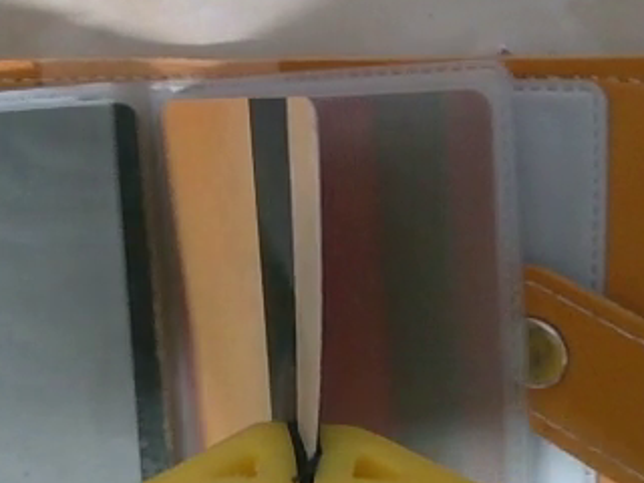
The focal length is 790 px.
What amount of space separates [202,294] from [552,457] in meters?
0.055

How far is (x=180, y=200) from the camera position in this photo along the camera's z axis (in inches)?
4.69

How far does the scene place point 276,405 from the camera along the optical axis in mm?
108

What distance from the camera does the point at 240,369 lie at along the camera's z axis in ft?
0.374

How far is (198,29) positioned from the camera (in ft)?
0.418

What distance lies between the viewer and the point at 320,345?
10.5 cm

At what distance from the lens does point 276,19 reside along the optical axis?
123 mm

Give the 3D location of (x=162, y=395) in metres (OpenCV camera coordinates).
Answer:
(-0.025, 0.024, 0.126)

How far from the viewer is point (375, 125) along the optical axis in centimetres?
10.1

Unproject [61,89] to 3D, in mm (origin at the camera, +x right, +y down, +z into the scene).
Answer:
(-40, -24, 120)

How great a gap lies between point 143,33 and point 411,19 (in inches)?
1.80

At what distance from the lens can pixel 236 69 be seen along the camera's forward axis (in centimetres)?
12.2

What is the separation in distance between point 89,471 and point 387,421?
52 mm

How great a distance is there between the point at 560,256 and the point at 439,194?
0.80 inches

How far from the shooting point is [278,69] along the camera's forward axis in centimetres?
12.2

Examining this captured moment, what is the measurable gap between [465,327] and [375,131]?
28 mm

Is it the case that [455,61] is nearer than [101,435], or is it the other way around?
[455,61]

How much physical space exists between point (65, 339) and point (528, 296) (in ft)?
0.230

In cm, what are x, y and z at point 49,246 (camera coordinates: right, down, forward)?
(-4.2, 0.1, 12.3)

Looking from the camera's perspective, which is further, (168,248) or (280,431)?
(168,248)

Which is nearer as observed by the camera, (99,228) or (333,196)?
(333,196)
